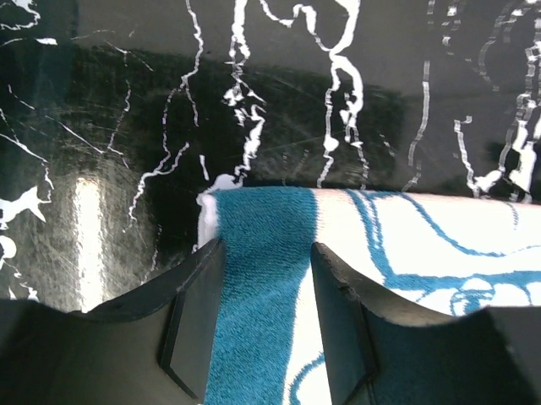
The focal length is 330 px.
Judging by eye, the point at <194, 116> is 6 in from the camera.
Looking through the camera, the point at <500, 153> is about 8 in away.
The estimated distance from the point at <26, 124> to the point at <500, 153> is 10 in.
The point at <26, 124> appears at a camera distance of 5 in.
The distance of the point at <241, 67> from the point at <194, 116> is about 1 in.
Seen from the camera, of the point at <140, 223> and the point at <14, 362> the further one is the point at <140, 223>.
Of the point at <241, 67> and the point at <412, 202>, the lower depth value goes to the point at <241, 67>.
A string stretched from the point at <412, 202> to the point at <140, 223> would measure 5 in.
